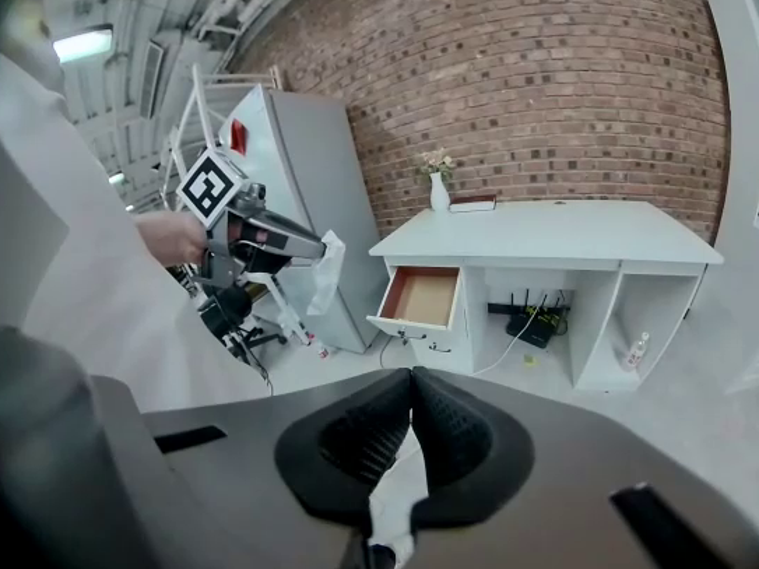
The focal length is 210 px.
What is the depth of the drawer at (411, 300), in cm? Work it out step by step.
Physical span ≈ 31.4 cm
Opposite edges: (384, 297), (456, 307)
Span in pixels = √((456 − 384)² + (307 − 297)²) = 73 px
Distance from the camera = focal length × physical span ÷ span in pixels = 210 × 31.4 ÷ 73 = 90.3 cm
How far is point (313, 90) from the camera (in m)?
1.266
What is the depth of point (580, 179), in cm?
90.8
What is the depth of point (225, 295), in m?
1.273
